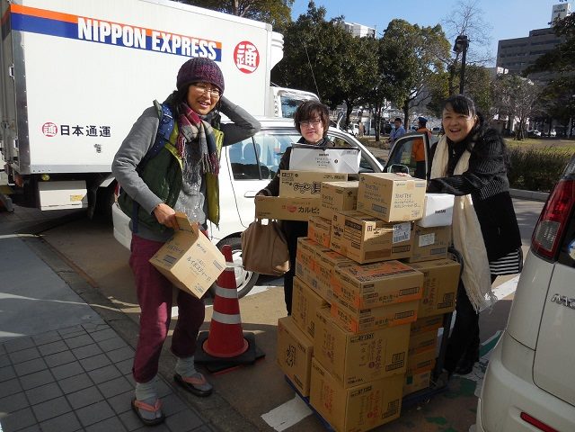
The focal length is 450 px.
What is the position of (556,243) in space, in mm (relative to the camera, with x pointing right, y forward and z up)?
(932, 1556, -95)

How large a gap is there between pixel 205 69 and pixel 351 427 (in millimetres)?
1955

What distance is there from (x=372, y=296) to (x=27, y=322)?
9.90 feet

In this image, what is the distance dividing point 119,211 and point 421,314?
10.7 ft

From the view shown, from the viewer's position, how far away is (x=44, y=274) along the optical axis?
4.77 meters

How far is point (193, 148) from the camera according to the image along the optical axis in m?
2.46

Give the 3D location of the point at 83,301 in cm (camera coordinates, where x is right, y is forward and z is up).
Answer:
(-187, 412, -79)

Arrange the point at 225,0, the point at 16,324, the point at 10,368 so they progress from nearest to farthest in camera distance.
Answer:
the point at 10,368 < the point at 16,324 < the point at 225,0

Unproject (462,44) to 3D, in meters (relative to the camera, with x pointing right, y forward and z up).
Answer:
(5.28, 13.56, 5.17)

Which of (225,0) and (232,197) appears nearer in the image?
(232,197)

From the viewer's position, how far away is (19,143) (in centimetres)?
535

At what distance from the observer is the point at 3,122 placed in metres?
6.12

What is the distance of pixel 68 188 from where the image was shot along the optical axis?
230 inches

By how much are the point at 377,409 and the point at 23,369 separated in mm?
2323

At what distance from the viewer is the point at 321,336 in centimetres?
238

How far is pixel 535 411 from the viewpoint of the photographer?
4.92 ft

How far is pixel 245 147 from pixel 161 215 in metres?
2.28

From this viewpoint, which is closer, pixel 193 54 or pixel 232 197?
pixel 232 197

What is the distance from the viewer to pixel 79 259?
17.8 feet

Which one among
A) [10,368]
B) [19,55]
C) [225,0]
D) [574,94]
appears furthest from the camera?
[225,0]

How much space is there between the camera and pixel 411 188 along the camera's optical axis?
229cm

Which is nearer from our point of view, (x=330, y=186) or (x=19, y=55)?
(x=330, y=186)

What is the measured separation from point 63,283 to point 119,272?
627 millimetres
